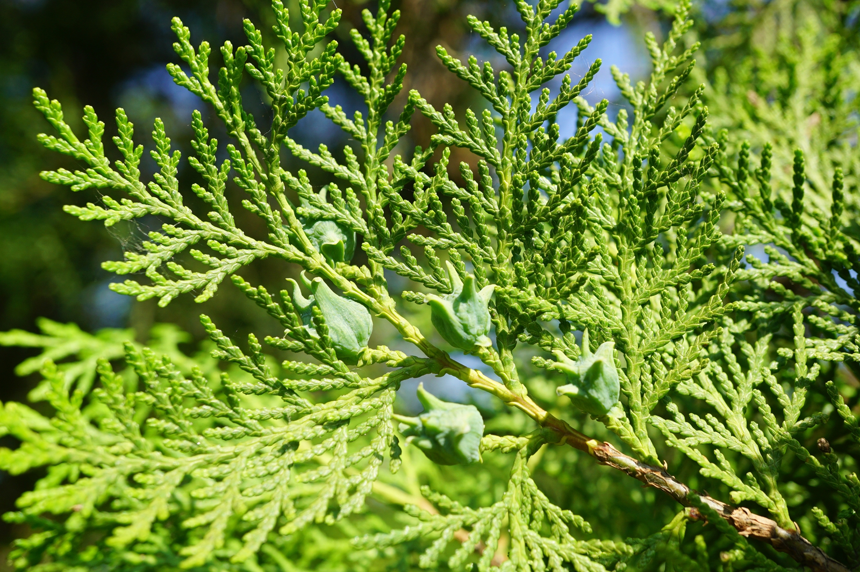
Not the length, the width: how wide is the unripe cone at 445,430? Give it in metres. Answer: 0.012 m
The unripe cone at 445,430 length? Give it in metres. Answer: 0.017 m
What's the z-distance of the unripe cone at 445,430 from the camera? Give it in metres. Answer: 0.116 m
